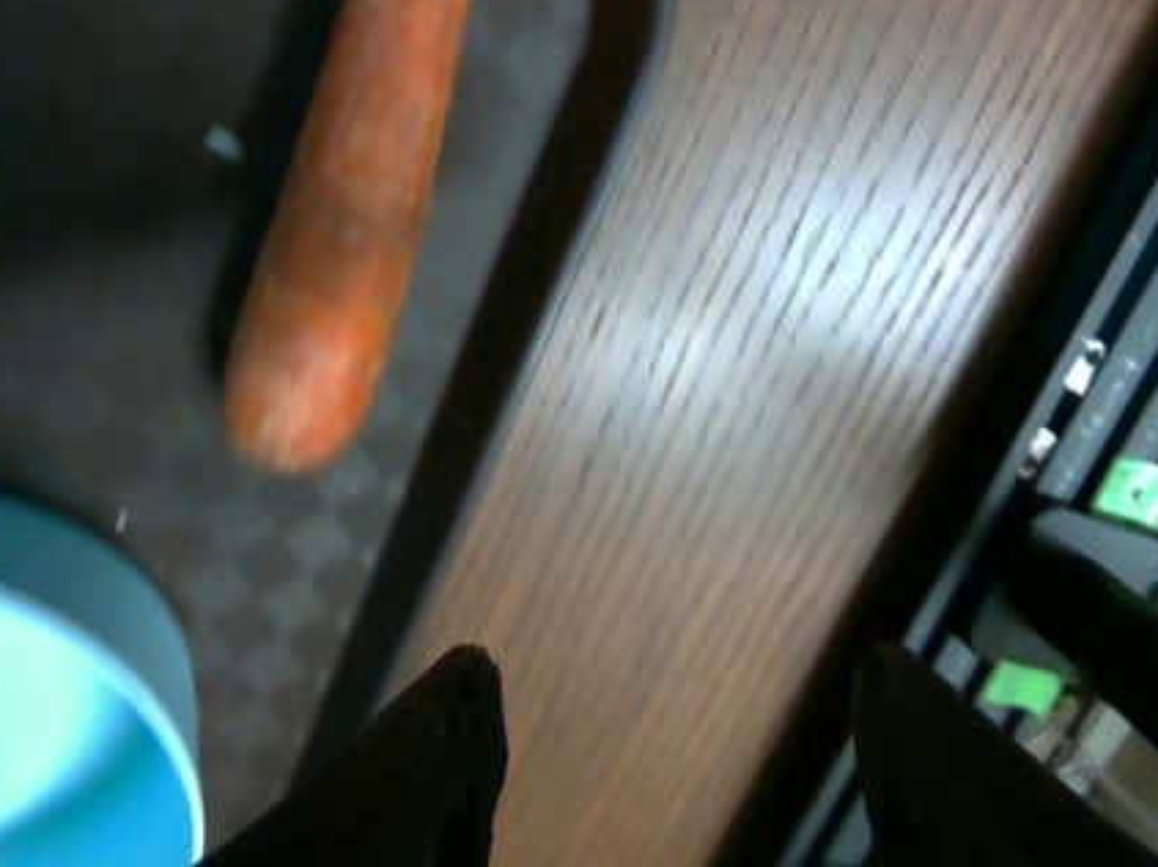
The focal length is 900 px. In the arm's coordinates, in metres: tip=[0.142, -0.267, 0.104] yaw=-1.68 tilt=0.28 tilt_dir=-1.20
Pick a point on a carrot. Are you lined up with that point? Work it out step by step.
Carrot: at (314, 336)
Spot straight below the gripper: (537, 363)
Error right in the picture ≈ -0.042 m
Error up in the picture ≈ 0.019 m
Picture right, in the arm's axes = (cos(yaw), sin(yaw)) = (cos(-1.68), sin(-1.68)) = (-0.109, -0.994)
Picture up, in the arm's axes = (-sin(yaw), cos(yaw)) = (0.994, -0.109)
Move = error right × picture right + error up × picture up = -0.042 × (-0.109, -0.994) + 0.019 × (0.994, -0.109) = (0.023, 0.040) m
Target = tip + move = (0.142, -0.267) + (0.023, 0.040) = (0.165, -0.227) m
Distance to move = √(0.023² + 0.040²) = 0.046 m
Lined up (within 0.02 m)? 0.046 ≥ 0.02, so no
